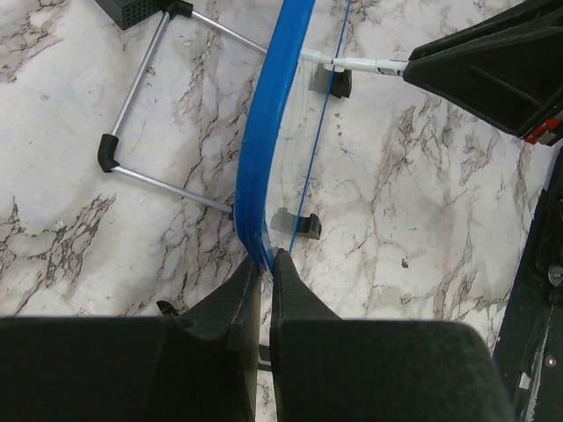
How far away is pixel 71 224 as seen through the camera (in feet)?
0.744

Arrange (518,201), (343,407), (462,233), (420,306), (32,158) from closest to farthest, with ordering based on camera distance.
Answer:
(343,407) < (32,158) < (420,306) < (462,233) < (518,201)

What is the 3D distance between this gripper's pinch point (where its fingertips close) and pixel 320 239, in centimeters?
15.0

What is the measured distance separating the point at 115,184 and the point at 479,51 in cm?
24.7

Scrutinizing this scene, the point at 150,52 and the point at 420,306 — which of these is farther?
the point at 420,306

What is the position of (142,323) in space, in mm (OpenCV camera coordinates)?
(-14, 10, 33)

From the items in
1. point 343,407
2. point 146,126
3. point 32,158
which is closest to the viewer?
point 343,407

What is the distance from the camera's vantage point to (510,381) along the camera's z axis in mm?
355

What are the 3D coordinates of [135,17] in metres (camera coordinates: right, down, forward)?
(-0.114, -0.152, 0.261)

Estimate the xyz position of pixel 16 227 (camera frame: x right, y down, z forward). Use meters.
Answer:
(-0.169, 0.008, 0.215)

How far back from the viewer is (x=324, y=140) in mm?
314

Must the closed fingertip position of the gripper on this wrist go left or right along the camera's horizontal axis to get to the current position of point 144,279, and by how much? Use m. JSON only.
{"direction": "left", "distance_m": 0.090}

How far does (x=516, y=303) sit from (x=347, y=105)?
284 mm

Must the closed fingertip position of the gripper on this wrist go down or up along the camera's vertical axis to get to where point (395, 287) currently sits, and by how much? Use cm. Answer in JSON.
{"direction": "down", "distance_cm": 4.7}

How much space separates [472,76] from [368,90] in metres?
0.147

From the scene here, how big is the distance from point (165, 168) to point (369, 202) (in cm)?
18.2

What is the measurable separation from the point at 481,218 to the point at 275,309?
0.365 meters

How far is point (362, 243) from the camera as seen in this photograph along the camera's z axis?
1.022ft

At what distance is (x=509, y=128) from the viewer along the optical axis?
217 millimetres

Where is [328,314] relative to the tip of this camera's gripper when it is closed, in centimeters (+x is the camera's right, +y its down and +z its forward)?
(1.7, 0.5, -6.8)

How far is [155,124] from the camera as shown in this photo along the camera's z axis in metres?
0.259

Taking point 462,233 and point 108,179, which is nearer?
point 108,179

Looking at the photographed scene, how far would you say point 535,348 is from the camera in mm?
372

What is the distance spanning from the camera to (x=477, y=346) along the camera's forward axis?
0.031m

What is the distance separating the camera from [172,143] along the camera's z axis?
0.262 m

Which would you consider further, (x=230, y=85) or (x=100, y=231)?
(x=230, y=85)

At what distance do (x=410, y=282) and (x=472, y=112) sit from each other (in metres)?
0.166
